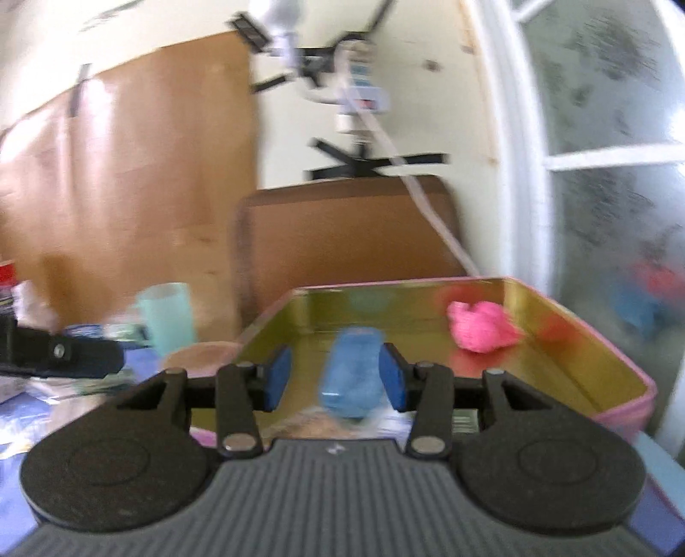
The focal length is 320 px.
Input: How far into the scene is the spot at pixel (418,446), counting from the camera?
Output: 5.6 cm.
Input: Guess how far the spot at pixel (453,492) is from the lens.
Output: 4.2 cm.
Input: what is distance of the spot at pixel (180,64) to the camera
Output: 42.8 cm.
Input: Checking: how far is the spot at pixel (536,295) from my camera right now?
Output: 30.8 cm.
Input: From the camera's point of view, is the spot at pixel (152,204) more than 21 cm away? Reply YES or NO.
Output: YES.
